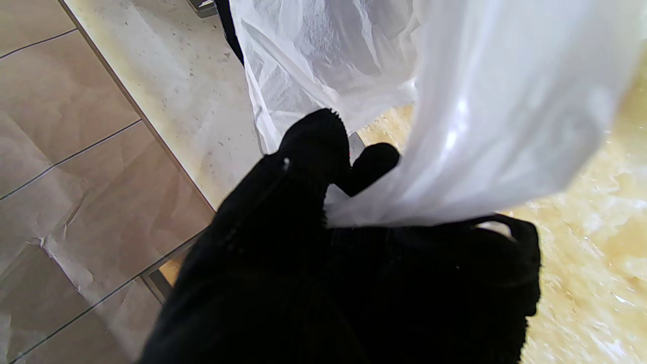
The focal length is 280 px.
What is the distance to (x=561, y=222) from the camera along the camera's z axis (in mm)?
251

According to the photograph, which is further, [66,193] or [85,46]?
[85,46]

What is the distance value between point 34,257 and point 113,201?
13.8 centimetres

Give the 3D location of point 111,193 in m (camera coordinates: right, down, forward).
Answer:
(-0.360, 0.012, 0.471)

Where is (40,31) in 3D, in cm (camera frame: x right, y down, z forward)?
(-51.8, -28.5, 49.7)

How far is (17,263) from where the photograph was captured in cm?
42.1

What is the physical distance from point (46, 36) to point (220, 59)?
1.013 feet

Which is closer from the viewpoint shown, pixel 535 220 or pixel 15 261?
pixel 535 220

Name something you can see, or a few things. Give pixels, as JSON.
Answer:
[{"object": "film", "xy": [455, 110]}]

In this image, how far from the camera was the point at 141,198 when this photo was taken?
481 mm

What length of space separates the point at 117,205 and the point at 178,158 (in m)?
0.125

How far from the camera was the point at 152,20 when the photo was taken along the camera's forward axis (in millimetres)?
551

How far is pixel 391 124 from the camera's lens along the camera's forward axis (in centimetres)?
41.6

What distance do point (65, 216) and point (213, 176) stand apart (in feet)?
0.783

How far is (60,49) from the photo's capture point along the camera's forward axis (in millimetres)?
499

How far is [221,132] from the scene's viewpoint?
0.536m

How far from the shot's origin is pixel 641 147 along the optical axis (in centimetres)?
16.8

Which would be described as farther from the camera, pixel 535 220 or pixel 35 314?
pixel 35 314
